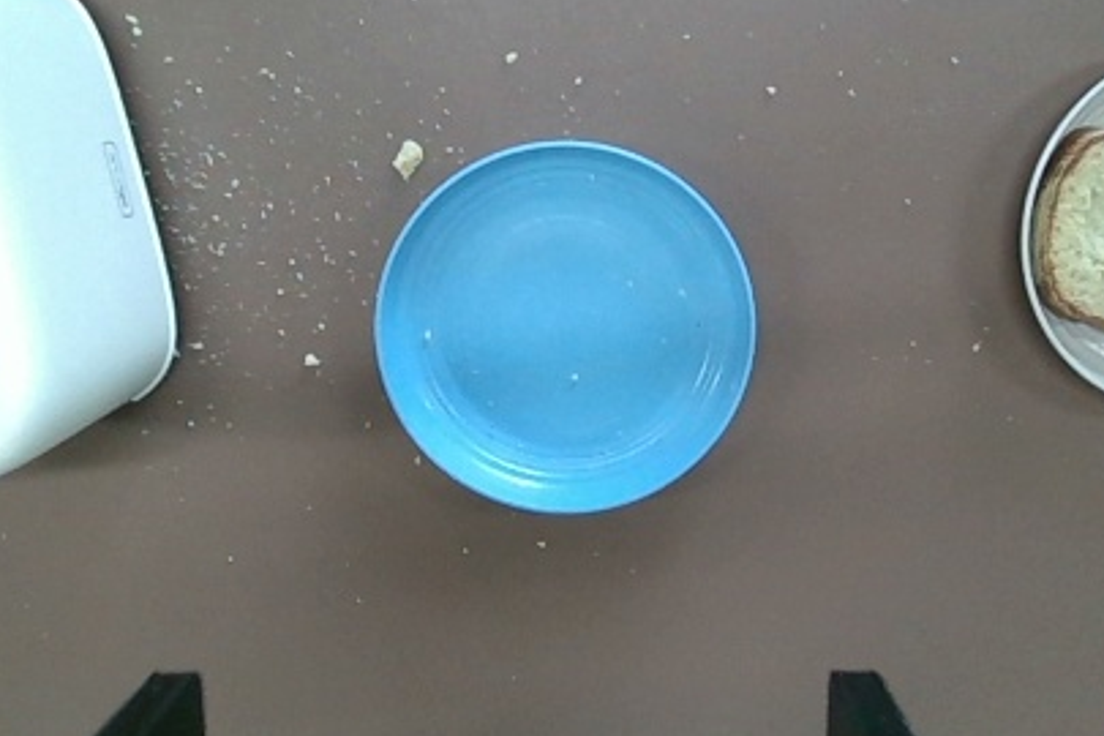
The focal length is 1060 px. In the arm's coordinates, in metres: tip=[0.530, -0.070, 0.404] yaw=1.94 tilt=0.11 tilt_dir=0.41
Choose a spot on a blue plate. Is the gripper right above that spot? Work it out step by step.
Blue plate: at (562, 295)
Where the gripper would land: (563, 262)
Offset right in the image ≈ -0.001 m
Offset up in the image ≈ -0.018 m
Image right, in the arm's axes = (cos(yaw), sin(yaw)) = (cos(1.94), sin(1.94)) = (-0.361, 0.933)
Image up, in the arm's axes = (-sin(yaw), cos(yaw)) = (-0.933, -0.361)
Move = offset right · image right + offset up · image up = -0.001 · (-0.361, 0.933) + (-0.018) · (-0.933, -0.361) = (0.017, 0.006) m
Target = tip + move = (0.530, -0.070) + (0.017, 0.006) = (0.547, -0.064) m
Distance to move = √(0.017² + 0.006²) = 0.018 m
Lined up (within 0.02 m)? 0.018 < 0.02, so yes
